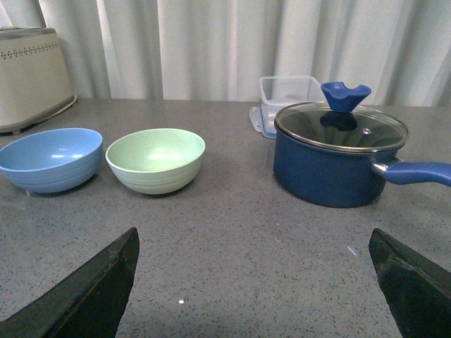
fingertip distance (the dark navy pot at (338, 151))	255 millimetres
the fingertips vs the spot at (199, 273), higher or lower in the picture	higher
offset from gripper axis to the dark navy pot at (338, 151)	right 120 millimetres, down 69 millimetres
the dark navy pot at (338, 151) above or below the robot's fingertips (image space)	above
